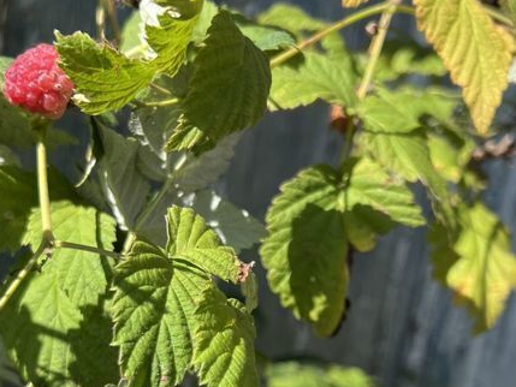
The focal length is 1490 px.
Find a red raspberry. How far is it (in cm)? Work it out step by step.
Pixel: (39, 82)
Edges: (24, 51), (57, 118)
Size in pixels = √((57 − 24)² + (118 − 51)²) = 75 px
True size ≈ 2.1 cm
Distance from the camera = focal length × true size ÷ size in pixels = 1490 × 2.1 ÷ 75 = 41.7 cm
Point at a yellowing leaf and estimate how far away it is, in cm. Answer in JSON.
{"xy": [460, 30], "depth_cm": 46.8}
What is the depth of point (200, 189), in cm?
44.4
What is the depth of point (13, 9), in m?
0.566
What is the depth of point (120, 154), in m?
0.435
